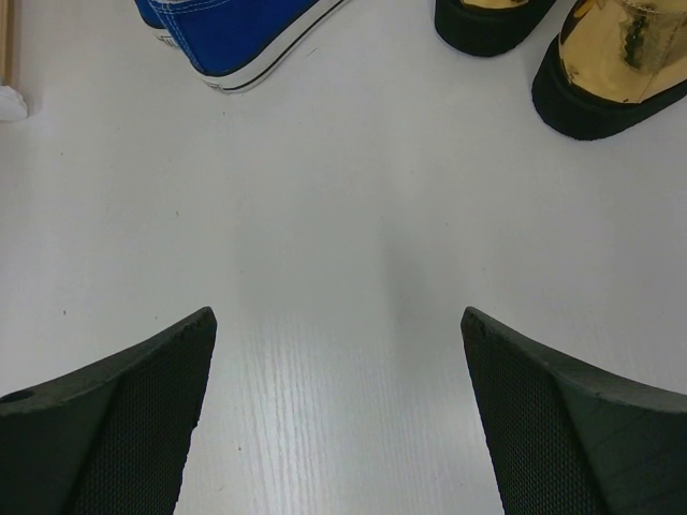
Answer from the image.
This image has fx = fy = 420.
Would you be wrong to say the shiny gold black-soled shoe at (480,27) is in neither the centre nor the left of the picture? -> No.
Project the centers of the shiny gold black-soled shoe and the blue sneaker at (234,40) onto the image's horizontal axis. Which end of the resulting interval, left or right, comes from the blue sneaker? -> Left.
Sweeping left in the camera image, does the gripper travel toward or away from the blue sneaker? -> Toward.
